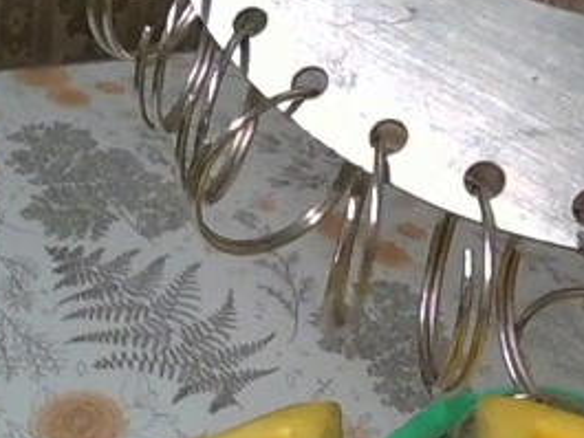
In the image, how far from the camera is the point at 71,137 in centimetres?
64.2

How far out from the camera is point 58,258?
529 mm

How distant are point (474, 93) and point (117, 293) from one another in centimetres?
44.1

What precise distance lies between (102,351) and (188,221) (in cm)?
13.2

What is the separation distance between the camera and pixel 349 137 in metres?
0.093

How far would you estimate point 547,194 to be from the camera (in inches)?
3.37

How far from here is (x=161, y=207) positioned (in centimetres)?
59.1

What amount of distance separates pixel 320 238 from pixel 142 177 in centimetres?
13.3

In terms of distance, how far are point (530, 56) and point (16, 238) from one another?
486 millimetres

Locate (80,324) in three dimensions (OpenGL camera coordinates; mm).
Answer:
(-111, -55, -487)

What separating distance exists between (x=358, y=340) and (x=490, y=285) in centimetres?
42.8

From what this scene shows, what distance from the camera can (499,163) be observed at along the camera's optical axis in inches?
3.45

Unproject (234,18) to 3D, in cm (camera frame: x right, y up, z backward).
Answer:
(-0.7, 2.4, -10.1)

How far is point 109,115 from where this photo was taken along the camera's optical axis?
0.680 metres

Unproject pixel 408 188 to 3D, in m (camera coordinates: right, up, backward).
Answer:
(0.012, 0.003, -0.089)

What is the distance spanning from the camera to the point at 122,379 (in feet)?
1.511

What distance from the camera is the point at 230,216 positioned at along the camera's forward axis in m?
0.598
